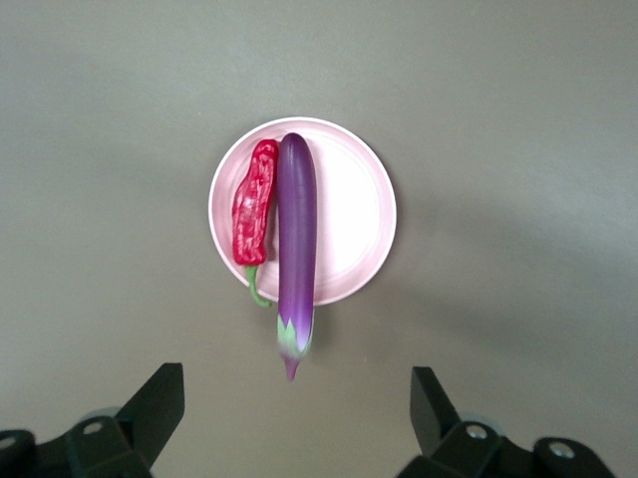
Say which is more distant from the camera: pixel (127, 357) or pixel (512, 296).
Options: pixel (512, 296) | pixel (127, 357)
pixel (127, 357)
Give the depth of pixel (204, 229) relative to the camera.
Options: 9.6 in | 32.6 in | 60.0 in | 17.7 in
17.7 in
Which is further off, pixel (495, 158) or pixel (97, 403)?
Options: pixel (495, 158) | pixel (97, 403)
pixel (97, 403)
the depth at pixel (276, 42)?
Options: 10.9 in | 15.4 in
15.4 in
How far away does pixel (576, 395) sit from the point where this was shot?
Options: 9.4 in | 17.0 in
17.0 in
